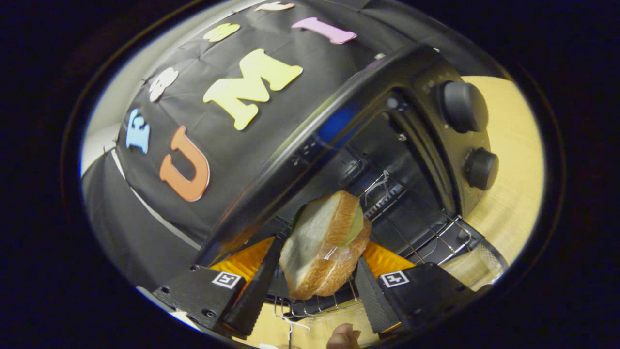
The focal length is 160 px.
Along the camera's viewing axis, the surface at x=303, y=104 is 460 mm out.
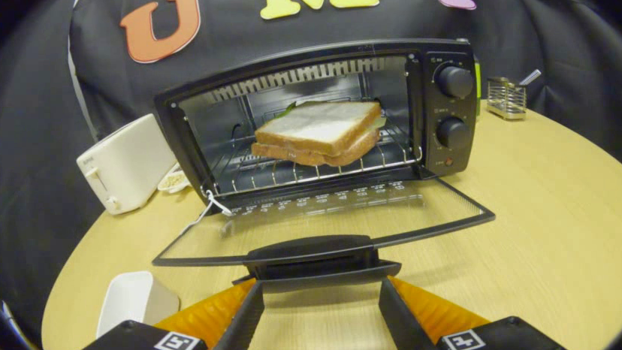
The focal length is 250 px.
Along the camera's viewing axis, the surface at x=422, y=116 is 230 mm out.
